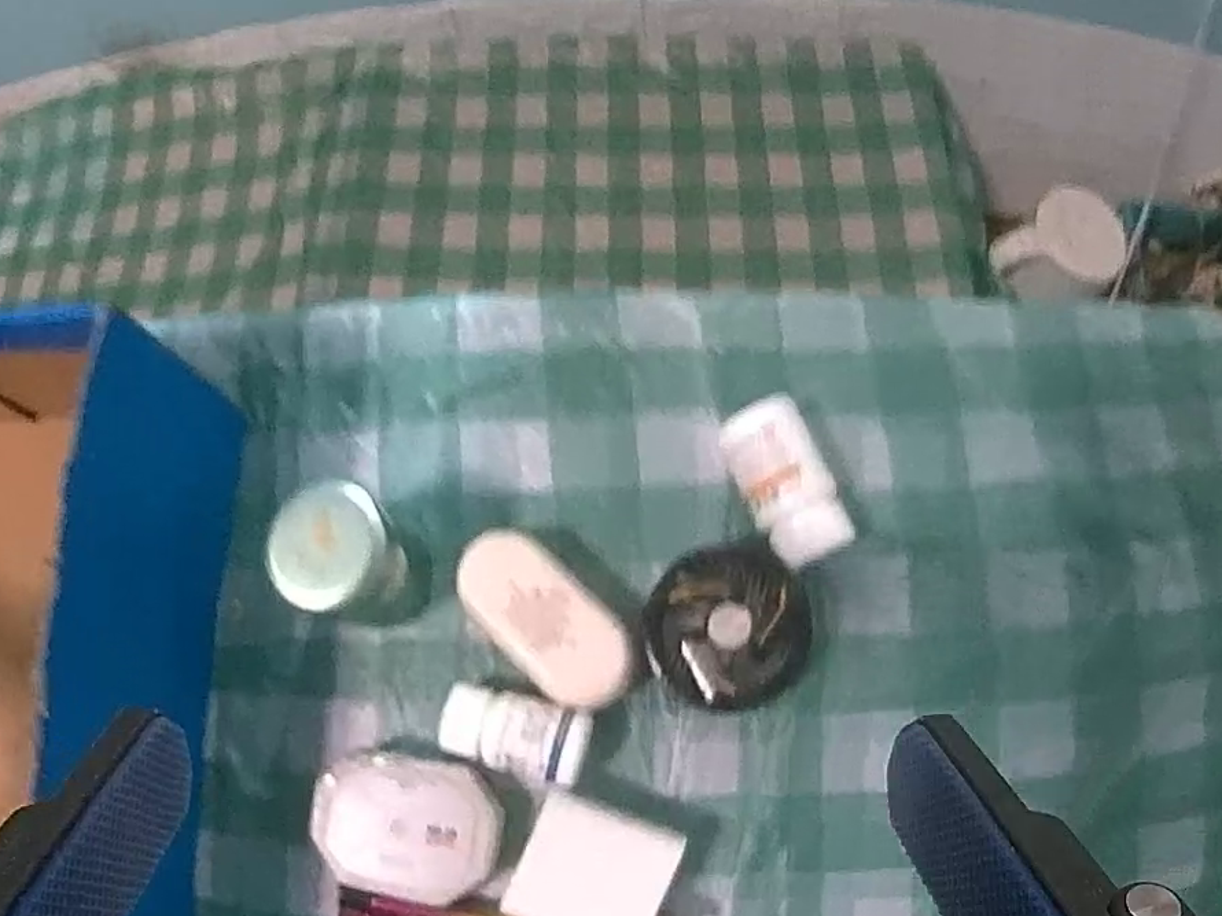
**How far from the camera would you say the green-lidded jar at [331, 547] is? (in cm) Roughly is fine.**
Approximately 27cm.

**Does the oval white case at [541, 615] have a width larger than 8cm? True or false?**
false

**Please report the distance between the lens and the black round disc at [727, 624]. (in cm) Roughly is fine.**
Maybe 28cm.

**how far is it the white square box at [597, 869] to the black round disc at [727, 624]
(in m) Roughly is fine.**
That's roughly 0.09m.

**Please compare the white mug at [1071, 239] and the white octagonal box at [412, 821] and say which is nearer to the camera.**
It looks like the white octagonal box is nearer.

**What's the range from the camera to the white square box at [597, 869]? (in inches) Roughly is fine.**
The depth is 10in.

